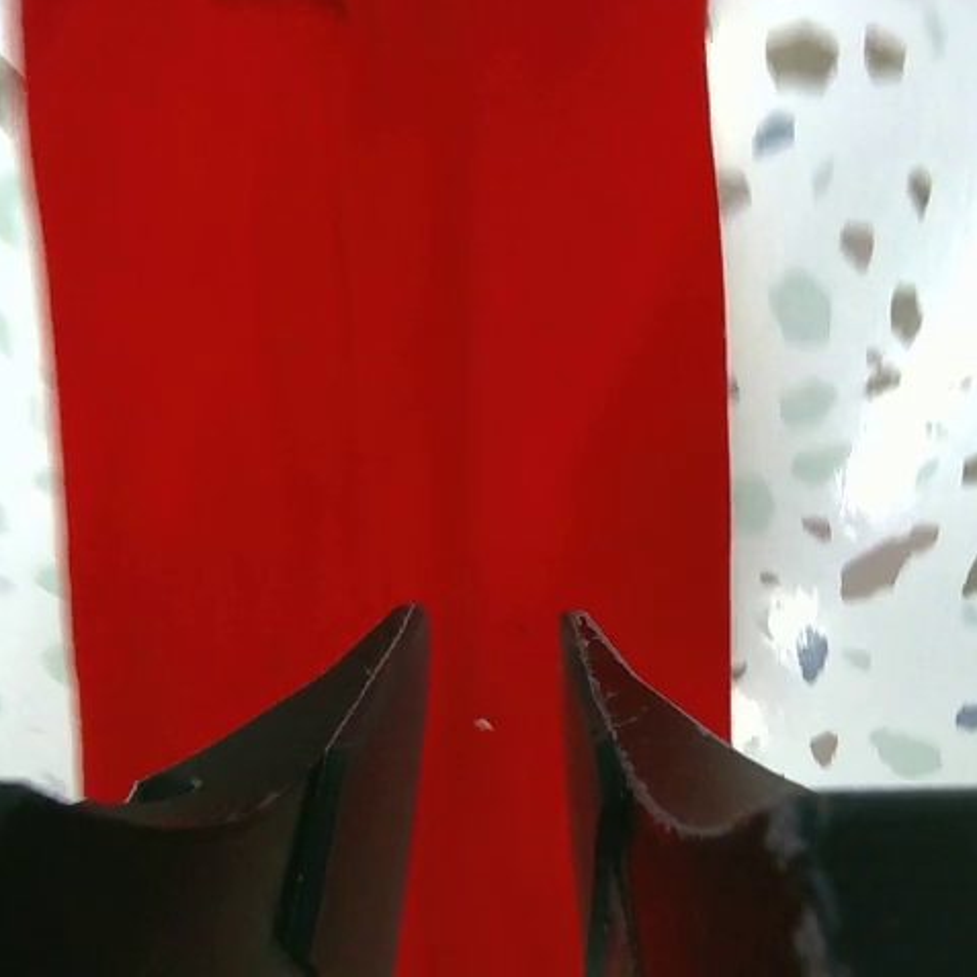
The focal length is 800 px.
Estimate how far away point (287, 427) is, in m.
0.24
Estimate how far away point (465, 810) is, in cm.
24.6
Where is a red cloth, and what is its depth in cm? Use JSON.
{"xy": [384, 250], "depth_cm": 22.9}
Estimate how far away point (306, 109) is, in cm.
23.0
